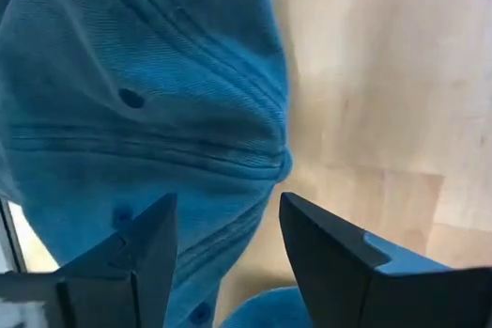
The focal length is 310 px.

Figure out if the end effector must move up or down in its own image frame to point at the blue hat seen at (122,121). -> up
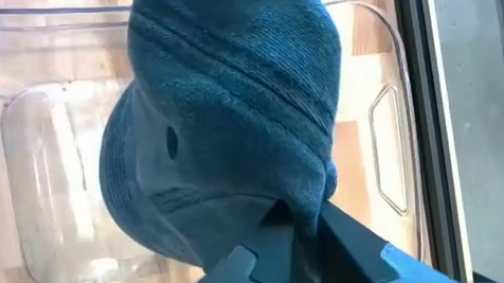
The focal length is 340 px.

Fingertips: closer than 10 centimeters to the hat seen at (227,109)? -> yes
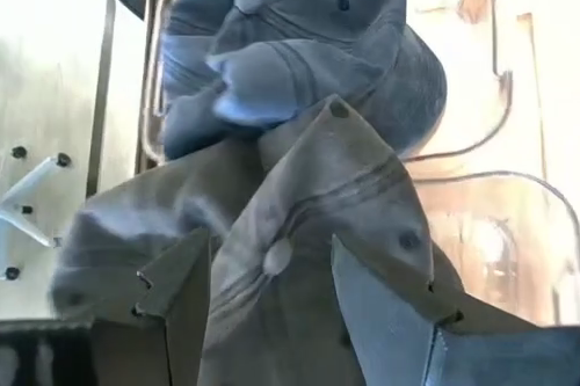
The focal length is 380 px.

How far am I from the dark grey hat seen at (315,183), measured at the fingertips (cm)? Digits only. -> 8
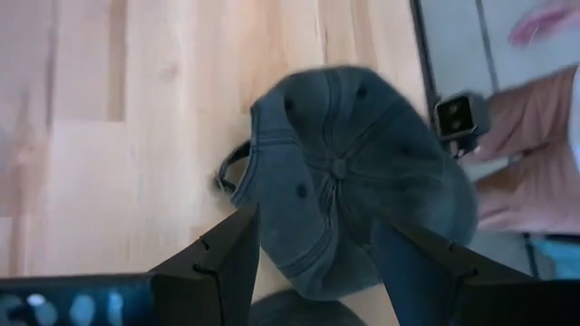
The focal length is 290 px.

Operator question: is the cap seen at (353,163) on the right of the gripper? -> yes
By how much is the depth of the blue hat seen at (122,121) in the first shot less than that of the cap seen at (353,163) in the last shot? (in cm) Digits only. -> 14
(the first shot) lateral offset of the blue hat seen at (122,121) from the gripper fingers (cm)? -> left 5
